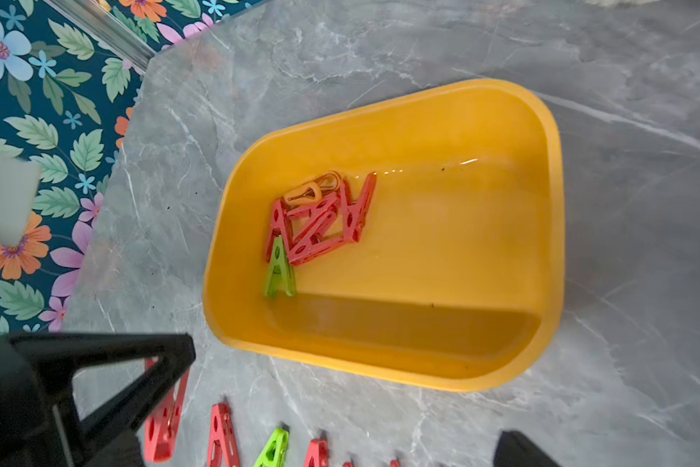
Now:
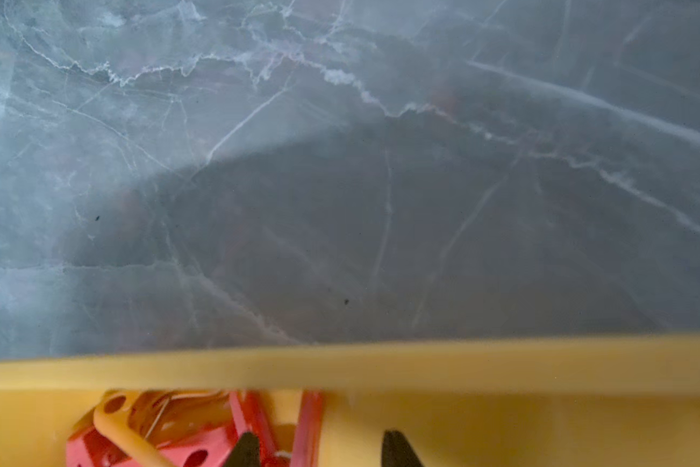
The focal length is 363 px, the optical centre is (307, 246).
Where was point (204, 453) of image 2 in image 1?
[323, 204]
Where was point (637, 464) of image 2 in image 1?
[484, 194]
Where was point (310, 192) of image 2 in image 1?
hidden
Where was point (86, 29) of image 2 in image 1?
[307, 60]
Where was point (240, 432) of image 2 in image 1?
[341, 195]
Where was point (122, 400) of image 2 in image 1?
[295, 188]
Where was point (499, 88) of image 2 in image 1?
[464, 74]
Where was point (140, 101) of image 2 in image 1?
[324, 86]
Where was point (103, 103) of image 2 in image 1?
[308, 88]
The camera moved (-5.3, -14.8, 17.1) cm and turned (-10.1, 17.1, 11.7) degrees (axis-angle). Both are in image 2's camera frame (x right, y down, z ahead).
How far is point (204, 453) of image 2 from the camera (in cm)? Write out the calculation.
In image 1: (323, 204)
Lens distortion: small, but non-square pixels can throw off triangulation
Depth ≈ 12.6 cm
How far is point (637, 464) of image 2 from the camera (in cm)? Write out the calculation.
In image 1: (484, 194)
Lens distortion: small, but non-square pixels can throw off triangulation
Depth ≈ 9.3 cm
